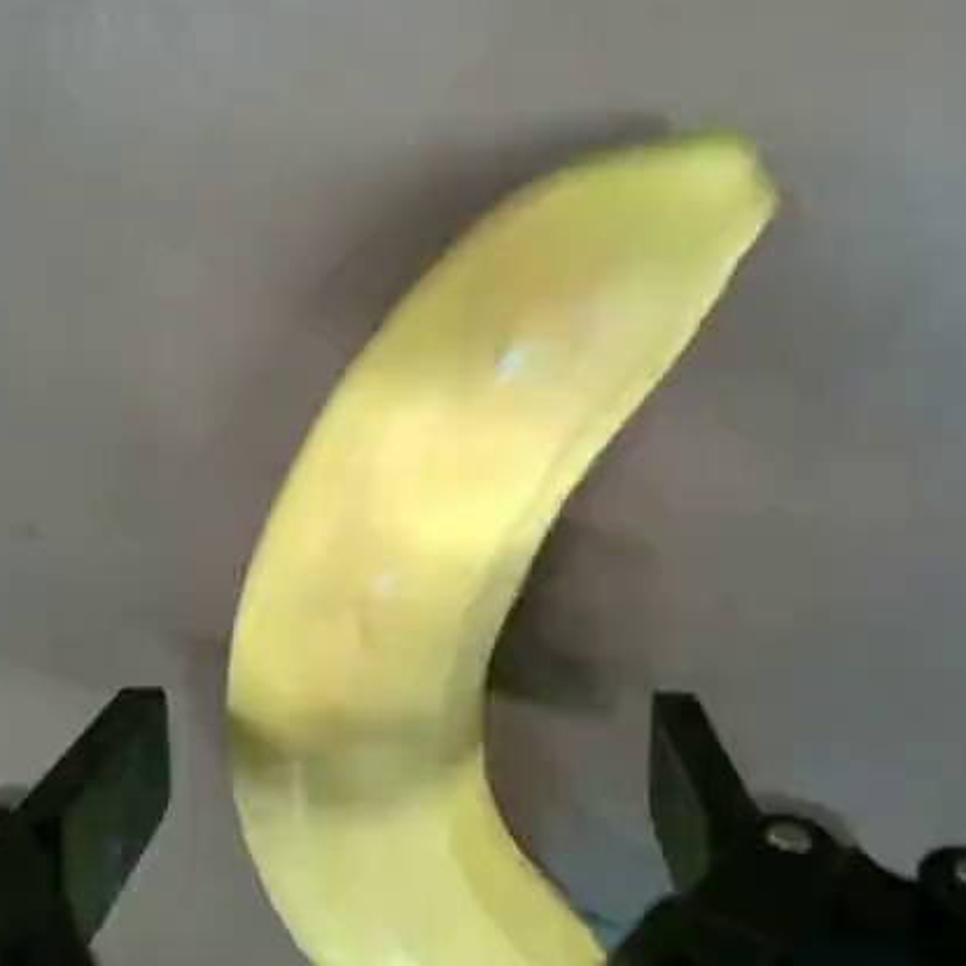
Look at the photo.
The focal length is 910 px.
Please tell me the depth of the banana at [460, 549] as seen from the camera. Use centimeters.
Around 12.5 centimeters.
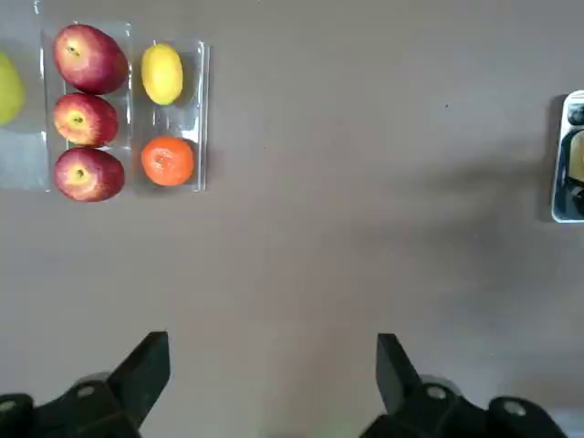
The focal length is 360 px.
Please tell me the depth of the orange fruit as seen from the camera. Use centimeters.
Around 50.8 centimeters.
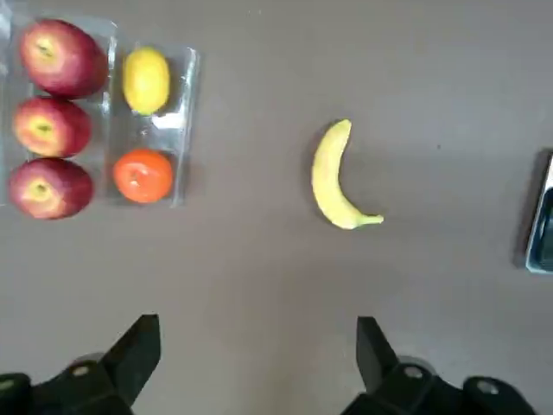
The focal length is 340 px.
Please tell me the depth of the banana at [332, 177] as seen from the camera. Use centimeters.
Around 49.1 centimeters.
